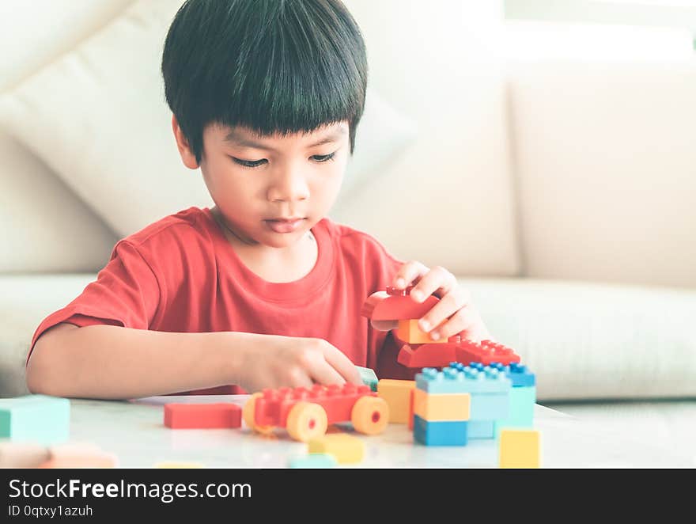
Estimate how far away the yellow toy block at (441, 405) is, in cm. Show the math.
Edge pixels: (413, 403), (470, 409)
Actual size: about 3.2 cm
Size in the image = sqrt((470 - 413)^2 + (409 - 403)^2) = 57 px
Focal length: about 1550 px
Distance from the camera = focal length * actual size / size in the image = 1550 * 3.2 / 57 = 87.0 cm
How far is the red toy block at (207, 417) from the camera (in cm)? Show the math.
Edge pixels: (163, 415), (241, 415)
Actual size: about 4.5 cm
Size in the image = 241 - 163 = 78 px
Distance from the camera = focal length * actual size / size in the image = 1550 * 4.5 / 78 = 89.4 cm
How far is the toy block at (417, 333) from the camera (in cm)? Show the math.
Edge pixels: (401, 341), (447, 339)
Actual size: about 3.0 cm
Size in the image = sqrt((447 - 401)^2 + (341 - 339)^2) = 46 px
Distance from the camera = focal length * actual size / size in the image = 1550 * 3.0 / 46 = 101.1 cm
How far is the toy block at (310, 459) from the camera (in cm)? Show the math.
Edge pixels: (289, 461), (337, 461)
Actual size: about 2.5 cm
Size in the image = 337 - 289 = 48 px
Distance from the camera = focal length * actual size / size in the image = 1550 * 2.5 / 48 = 80.7 cm
